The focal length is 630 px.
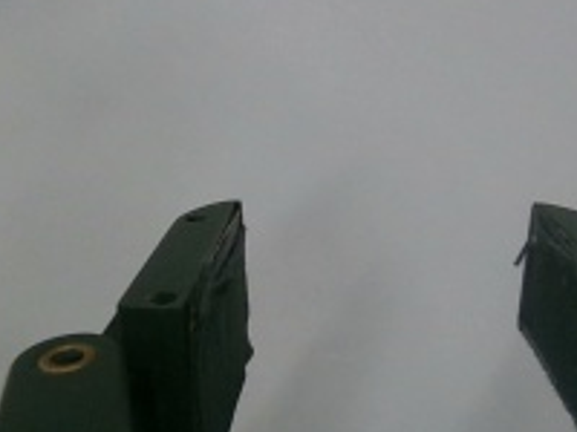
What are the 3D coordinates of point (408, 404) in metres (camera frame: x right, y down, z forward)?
(0.031, 0.049, 0.158)

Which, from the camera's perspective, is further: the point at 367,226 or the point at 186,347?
the point at 367,226

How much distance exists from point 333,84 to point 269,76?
0.065ft

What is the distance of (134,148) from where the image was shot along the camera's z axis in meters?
0.187

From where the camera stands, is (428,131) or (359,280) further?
(428,131)

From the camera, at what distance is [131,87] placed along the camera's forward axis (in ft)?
0.643

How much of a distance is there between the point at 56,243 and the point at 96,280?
1.6 centimetres

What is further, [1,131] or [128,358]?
[1,131]

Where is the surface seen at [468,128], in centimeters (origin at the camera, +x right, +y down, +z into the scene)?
(5.7, -2.7, 19.4)

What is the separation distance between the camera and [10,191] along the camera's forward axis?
181mm

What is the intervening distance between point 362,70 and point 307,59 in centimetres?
1.8

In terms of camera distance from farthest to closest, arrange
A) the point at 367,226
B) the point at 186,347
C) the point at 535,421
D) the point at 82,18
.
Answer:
the point at 82,18 → the point at 367,226 → the point at 535,421 → the point at 186,347

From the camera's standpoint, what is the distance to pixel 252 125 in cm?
19.2

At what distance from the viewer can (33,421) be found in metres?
0.063

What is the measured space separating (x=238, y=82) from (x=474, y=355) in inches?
4.25

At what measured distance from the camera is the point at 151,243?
175 mm

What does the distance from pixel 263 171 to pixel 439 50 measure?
2.88 inches

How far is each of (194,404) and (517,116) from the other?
0.158 metres

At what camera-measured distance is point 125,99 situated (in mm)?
194

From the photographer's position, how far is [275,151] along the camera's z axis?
18.8 cm

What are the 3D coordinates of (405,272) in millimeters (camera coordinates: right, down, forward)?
(33, 16, 174)

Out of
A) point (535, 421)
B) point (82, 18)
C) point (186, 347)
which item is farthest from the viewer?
point (82, 18)

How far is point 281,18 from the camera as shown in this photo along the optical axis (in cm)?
20.9
